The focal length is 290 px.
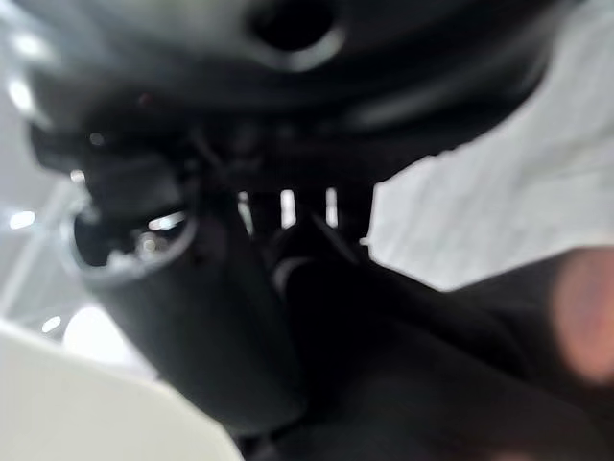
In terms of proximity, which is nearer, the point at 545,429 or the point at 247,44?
the point at 247,44

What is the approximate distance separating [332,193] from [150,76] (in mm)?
92

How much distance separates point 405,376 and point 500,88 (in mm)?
79

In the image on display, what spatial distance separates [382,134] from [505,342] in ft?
0.283

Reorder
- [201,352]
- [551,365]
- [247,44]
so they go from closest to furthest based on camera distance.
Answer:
[247,44]
[201,352]
[551,365]

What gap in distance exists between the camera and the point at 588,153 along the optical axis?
84.1 centimetres

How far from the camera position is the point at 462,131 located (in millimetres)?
69

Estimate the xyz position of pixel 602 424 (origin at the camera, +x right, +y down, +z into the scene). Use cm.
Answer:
(9.1, 5.6, 8.7)

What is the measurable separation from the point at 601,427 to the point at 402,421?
0.062 metres

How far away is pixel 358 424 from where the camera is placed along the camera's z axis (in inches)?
3.36

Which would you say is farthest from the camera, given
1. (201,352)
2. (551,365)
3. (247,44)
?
(551,365)

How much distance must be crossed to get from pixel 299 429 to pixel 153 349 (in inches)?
2.03

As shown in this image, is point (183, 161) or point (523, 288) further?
point (523, 288)

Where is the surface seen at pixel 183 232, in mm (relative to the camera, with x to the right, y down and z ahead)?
(-26, -1, 61)

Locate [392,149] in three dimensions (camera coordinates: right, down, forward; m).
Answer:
(0.022, -0.023, 0.073)

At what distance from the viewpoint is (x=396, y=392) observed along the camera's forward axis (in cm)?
8.7

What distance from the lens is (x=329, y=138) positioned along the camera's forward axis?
65 mm

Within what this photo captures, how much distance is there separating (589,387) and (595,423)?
0.034 ft

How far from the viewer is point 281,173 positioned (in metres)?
0.078

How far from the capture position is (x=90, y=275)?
0.061m

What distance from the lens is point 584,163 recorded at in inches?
33.07

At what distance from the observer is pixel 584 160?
84.4 cm

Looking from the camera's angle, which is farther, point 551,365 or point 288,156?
point 551,365
